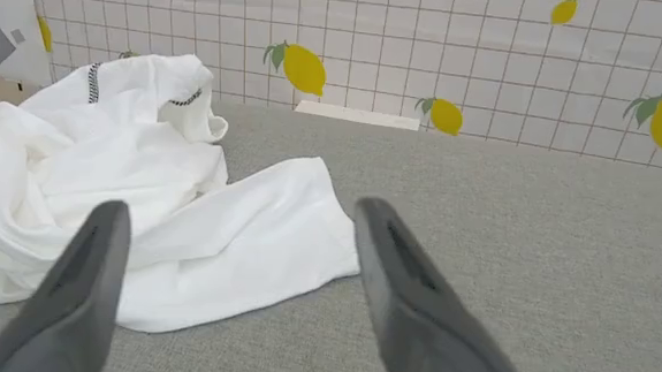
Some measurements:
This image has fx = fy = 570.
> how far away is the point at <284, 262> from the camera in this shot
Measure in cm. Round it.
It's 33 centimeters away.
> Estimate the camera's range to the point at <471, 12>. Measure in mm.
About 932 millimeters from the camera.
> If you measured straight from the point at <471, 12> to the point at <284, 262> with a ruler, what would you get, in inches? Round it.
I'd say 28 inches.
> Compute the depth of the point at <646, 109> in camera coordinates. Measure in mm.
Approximately 961 millimeters.
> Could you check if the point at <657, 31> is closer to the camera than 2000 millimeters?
yes
